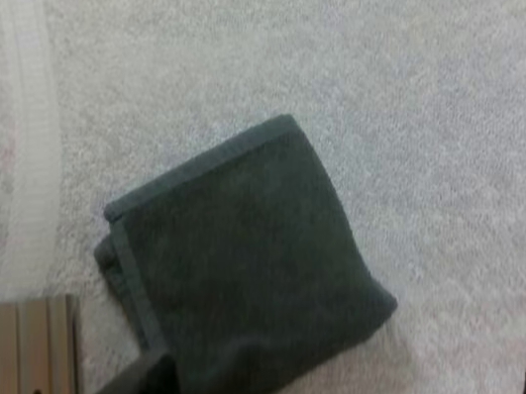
**Judging by the image, how wide do you think the folded towel is? Tell me briefly.**
About 13.9 cm.

**Work out how far the metal rail is from the camera's viewpoint. Tell me briefly.**
Somewhere near 36.6 cm.

**How far does the camera sit from the folded towel? Tell me briefly.**
It's 35.8 cm away.

